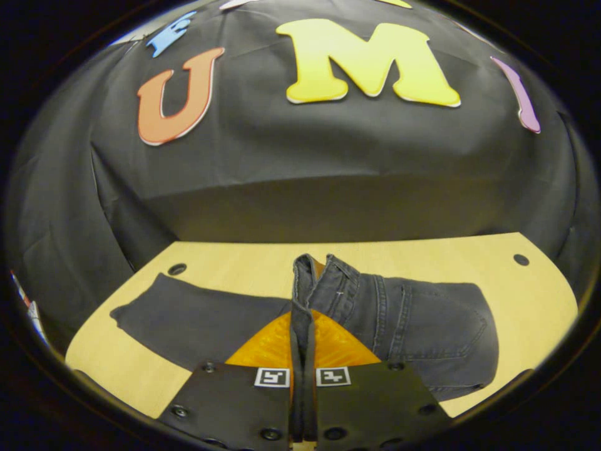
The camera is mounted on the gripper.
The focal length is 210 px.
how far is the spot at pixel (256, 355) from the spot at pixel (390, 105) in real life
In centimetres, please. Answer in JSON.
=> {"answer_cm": 54.4}
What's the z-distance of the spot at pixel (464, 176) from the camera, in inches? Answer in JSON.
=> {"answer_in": 17.2}
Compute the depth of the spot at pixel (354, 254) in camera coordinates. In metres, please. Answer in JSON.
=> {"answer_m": 0.575}
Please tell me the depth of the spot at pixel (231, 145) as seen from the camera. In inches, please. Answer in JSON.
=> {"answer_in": 19.0}
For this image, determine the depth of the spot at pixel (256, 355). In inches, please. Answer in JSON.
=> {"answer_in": 3.1}
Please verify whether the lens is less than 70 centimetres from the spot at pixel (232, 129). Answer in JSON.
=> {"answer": true}
